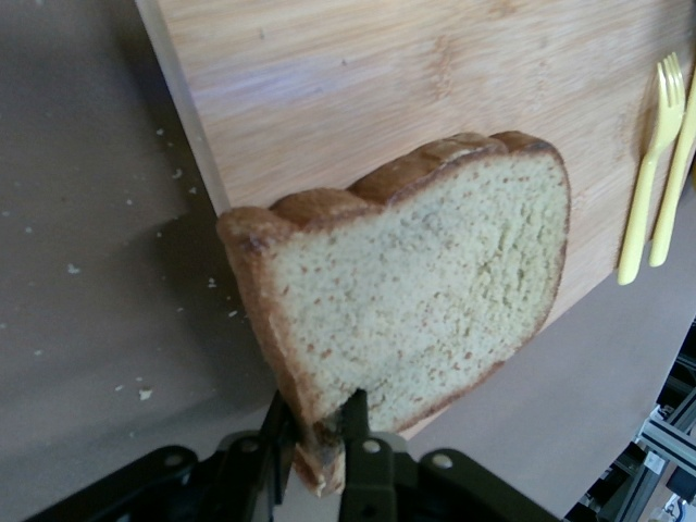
Input: If I'm looking through this camera, how far away is the spot at pixel (96, 125)?
Output: 10.0 cm
Input: If I'm looking through this camera, how far away is the bread slice at (419, 294)?
Output: 14.2 cm
Input: If I'm looking through this camera, how far away is the spot at pixel (499, 75)?
Output: 15.4 cm
Input: If I'm looking through this camera, how far away is the spot at pixel (294, 324)?
Output: 11.6 cm
